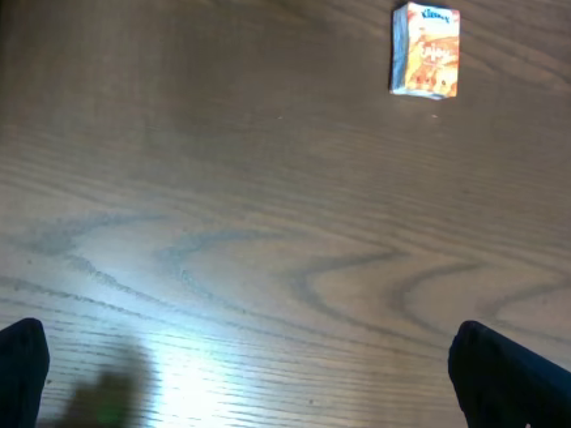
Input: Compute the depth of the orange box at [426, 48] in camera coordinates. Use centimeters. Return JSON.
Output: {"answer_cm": 35.5}
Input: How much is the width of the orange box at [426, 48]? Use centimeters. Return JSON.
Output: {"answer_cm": 5.7}
